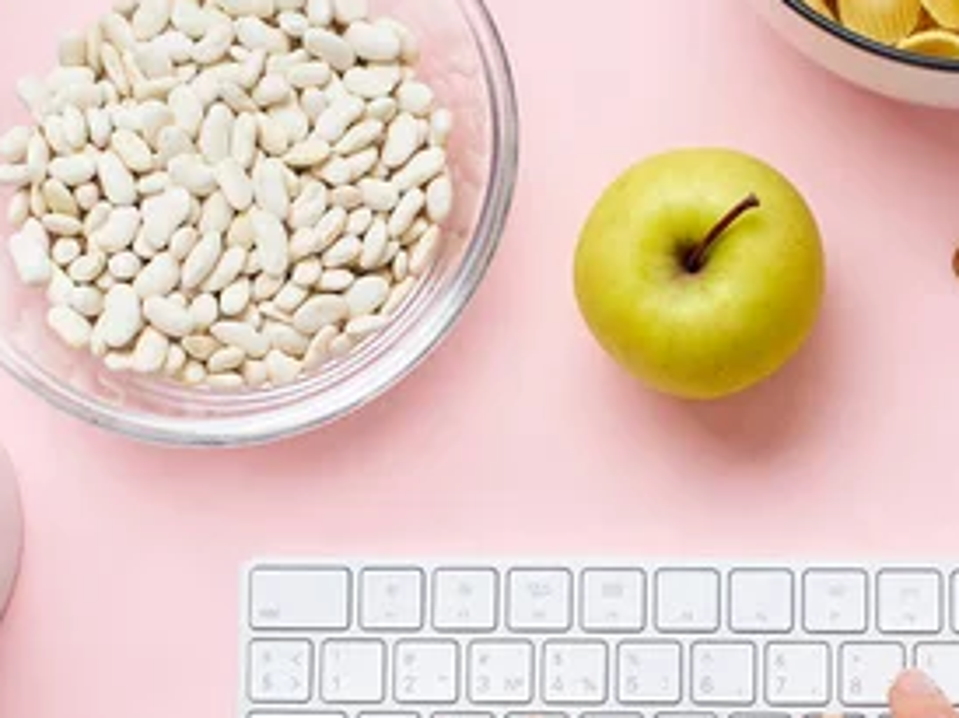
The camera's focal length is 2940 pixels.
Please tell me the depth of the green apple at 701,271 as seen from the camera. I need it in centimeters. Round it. 73
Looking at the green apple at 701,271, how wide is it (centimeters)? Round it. 6
